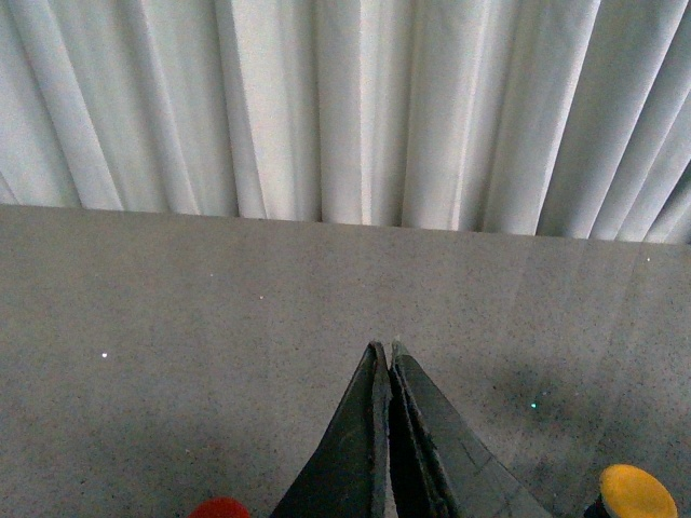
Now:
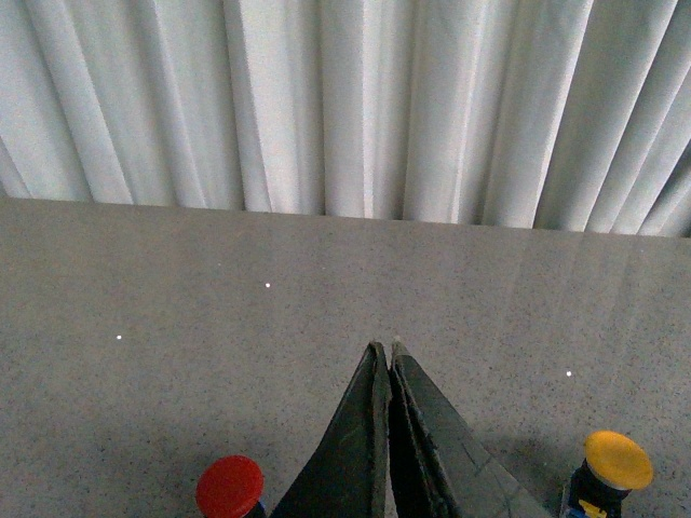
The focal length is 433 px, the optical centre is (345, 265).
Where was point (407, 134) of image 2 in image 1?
[406, 138]
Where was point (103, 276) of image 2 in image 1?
[90, 288]
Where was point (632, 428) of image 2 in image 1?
[645, 454]
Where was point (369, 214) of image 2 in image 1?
[367, 220]
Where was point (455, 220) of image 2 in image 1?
[456, 227]
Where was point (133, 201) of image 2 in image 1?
[123, 207]
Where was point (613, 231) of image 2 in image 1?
[619, 238]
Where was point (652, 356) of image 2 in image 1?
[664, 374]
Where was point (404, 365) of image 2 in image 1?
on the gripper
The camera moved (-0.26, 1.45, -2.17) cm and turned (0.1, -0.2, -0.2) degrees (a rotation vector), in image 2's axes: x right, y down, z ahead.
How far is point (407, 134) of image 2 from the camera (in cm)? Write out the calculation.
In image 1: (406, 138)
Lens distortion: small
Without the rotation = (406, 138) rotated by (-0.1, 0.2, 0.2) degrees = (408, 139)
Parallax in y = 139 - 134 = 5 px, too small to triangulate
Depth ≈ 66.2 cm
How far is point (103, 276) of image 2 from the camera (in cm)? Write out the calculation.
In image 1: (90, 288)
Lens distortion: small
Without the rotation = (90, 288) rotated by (-0.1, 0.2, 0.2) degrees = (92, 288)
Parallax in y = 288 - 276 = 12 px
Pixels from centre = 288 - 265 = 23 px
Depth = (focal length * move down - pixels from centre * move ahead) / parallax = (433 * 1.45 - 23 * (-2.17)) / 12 = (627.85 - (-49.91)) / 12 = 677.76 / 12 = 56.5 cm
